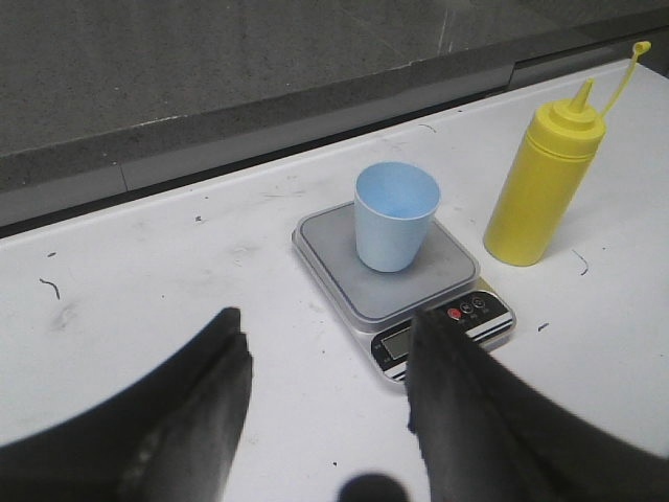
What's the depth to the scale at (413, 299)?
460 millimetres

Guess how far the spot at (436, 76) is from the lens.
687 millimetres

What's the 3D distance the spot at (13, 145) to the scale at (413, 299)?
401 millimetres

